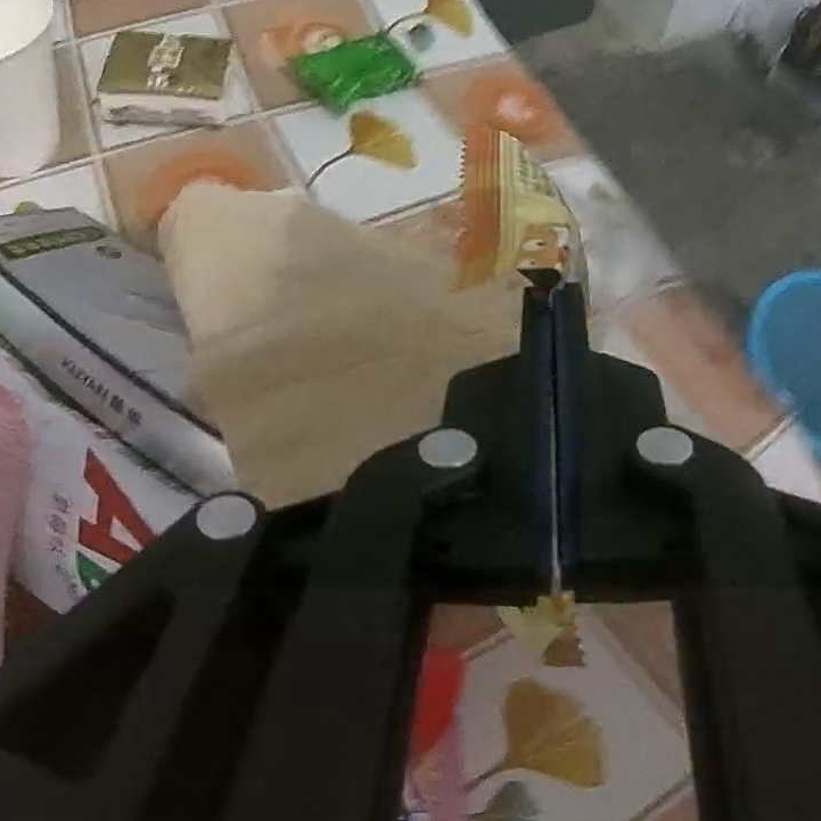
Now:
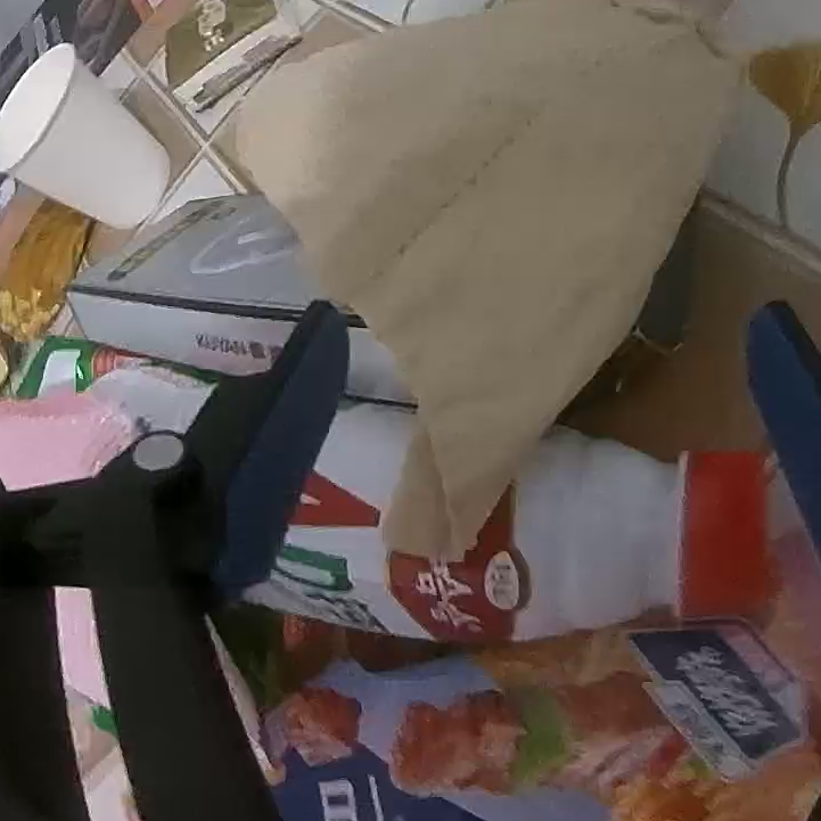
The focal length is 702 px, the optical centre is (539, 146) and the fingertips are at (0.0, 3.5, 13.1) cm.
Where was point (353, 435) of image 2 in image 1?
[149, 483]
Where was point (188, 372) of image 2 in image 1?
[40, 379]
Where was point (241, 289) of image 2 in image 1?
[124, 348]
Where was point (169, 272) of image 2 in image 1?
[58, 284]
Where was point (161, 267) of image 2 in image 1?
[50, 272]
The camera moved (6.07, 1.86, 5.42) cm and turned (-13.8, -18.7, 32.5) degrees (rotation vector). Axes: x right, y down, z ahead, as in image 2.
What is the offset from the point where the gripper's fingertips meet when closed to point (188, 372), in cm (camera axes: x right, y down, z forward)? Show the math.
In image 1: (40, 379)
Lens distortion: large, but it mostly cancels out here
Corrected for the turn = (40, 379) rotated by (13.8, 18.7, -32.5) degrees = (457, 321)
Disparity in x = 457 - 188 = 269 px
Pixels from centre = 457 - 539 = -82 px
Depth = (focal length × move right - pixels from centre × move ahead) / disparity = (702 × 6.07 - (-82) × 5.42) / 269 = (4261.14 - (-444.44)) / 269 = 4705.58 / 269 = 17.5 cm
Right of the camera ≈ -10.0 cm
Down from the camera ≈ 6.5 cm
From the fingertips = (right, down, depth) - fingertips = (-10.0, 6.5, 17.5) - (0.0, 3.5, 13.1) = (-10.0, 3.0, 4.4) cm
Between the fingers? no
